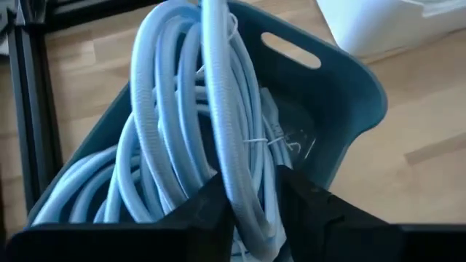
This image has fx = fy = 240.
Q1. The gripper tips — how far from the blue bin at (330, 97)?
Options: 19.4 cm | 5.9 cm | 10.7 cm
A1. 10.7 cm

